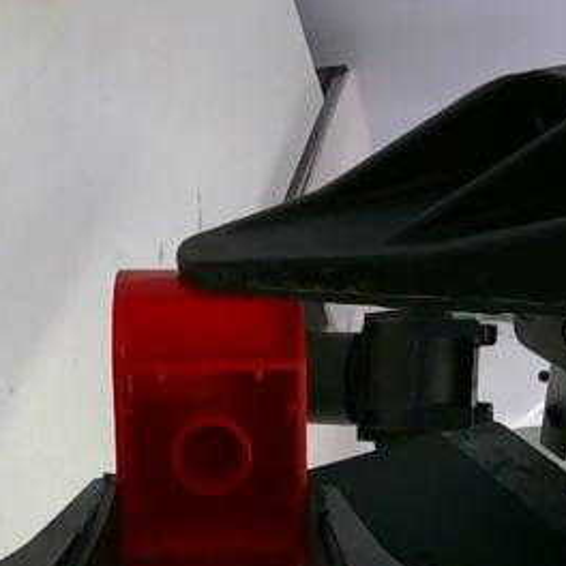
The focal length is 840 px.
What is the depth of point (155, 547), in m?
0.141
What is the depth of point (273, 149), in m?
0.591
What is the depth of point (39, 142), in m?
0.367
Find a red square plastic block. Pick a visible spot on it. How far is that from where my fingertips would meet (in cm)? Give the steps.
Where the fingertips would meet: pixel (216, 497), depth ≈ 14.9 cm
Red square plastic block: pixel (206, 365), depth ≈ 13.7 cm
Ahead = object depth − fingertip depth = 13.7 − 14.9 = -1.2 cm
Right of the fingertips ≈ -0.1 cm
Down from the fingertips ≈ -2.3 cm
Distance = √(ahead² + right² + down²) = √((-1.2)² + (-0.1)² + (-2.3)²) = 2.6 cm
